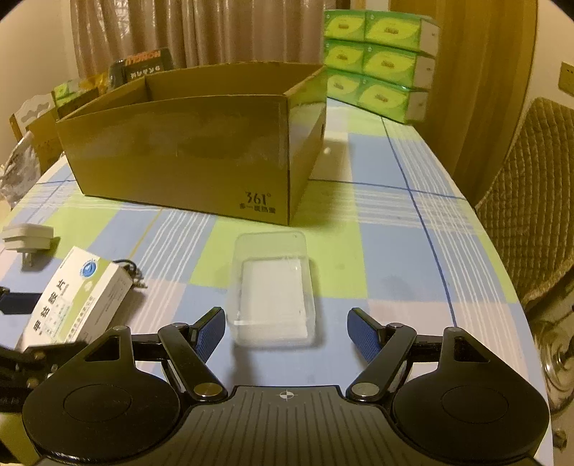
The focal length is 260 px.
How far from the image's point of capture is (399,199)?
292 millimetres

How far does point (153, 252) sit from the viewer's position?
23.8 centimetres

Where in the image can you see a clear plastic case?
[273,290]

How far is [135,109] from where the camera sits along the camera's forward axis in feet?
0.655

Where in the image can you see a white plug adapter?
[29,238]

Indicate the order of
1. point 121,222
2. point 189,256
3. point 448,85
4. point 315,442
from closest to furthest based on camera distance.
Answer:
point 315,442
point 189,256
point 121,222
point 448,85

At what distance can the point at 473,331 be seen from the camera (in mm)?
170

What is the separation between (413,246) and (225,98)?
21.2 cm

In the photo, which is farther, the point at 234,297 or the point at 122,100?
the point at 122,100

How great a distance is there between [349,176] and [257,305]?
0.210 m

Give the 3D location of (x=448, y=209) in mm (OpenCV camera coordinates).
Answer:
(201, -47, 280)

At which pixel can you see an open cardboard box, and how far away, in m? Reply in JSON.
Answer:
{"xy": [201, 151], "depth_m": 0.221}

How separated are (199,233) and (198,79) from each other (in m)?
0.278

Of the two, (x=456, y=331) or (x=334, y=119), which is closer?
(x=456, y=331)

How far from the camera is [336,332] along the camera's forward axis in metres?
0.181

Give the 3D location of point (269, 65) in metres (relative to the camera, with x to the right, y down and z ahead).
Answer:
(-0.019, -0.258, 0.316)

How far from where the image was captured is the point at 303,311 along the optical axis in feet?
0.635

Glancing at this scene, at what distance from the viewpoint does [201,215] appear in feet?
0.903

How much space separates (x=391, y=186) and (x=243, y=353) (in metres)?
0.260

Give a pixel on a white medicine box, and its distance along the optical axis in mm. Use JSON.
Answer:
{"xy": [75, 294], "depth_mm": 162}

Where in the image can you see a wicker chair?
(531, 201)

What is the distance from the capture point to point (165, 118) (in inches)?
7.95
